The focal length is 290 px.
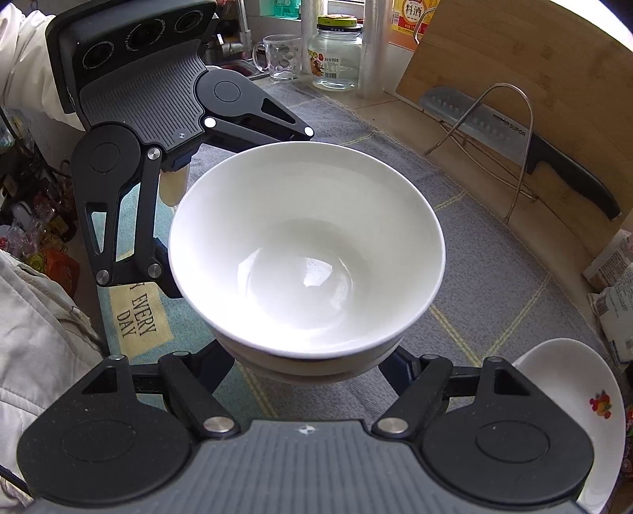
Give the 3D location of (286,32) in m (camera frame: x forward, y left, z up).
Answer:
(0.628, 0.054, 0.676)

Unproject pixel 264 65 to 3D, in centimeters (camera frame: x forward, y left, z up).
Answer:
(52.4, 8.9, 44.8)

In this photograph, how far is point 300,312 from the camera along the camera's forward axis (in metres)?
0.128

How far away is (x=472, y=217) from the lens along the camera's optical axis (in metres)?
0.297

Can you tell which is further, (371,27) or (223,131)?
(371,27)

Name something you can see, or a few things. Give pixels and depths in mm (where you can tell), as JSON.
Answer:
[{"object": "wooden cutting board", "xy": [526, 79]}, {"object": "cleaver", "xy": [514, 135], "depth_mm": 246}, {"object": "glass jar", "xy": [336, 51]}]

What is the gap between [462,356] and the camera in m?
0.211

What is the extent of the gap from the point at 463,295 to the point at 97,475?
278 mm

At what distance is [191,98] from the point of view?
0.138 meters

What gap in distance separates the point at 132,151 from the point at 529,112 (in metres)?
0.375

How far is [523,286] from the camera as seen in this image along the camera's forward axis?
246 millimetres

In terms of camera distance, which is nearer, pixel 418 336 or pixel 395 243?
pixel 395 243

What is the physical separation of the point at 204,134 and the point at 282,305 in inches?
4.01

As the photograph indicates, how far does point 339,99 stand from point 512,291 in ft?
1.394

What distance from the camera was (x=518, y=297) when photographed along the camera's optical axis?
240mm

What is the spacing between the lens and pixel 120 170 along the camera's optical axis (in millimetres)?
119

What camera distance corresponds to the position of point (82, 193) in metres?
0.110

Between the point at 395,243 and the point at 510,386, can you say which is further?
the point at 395,243
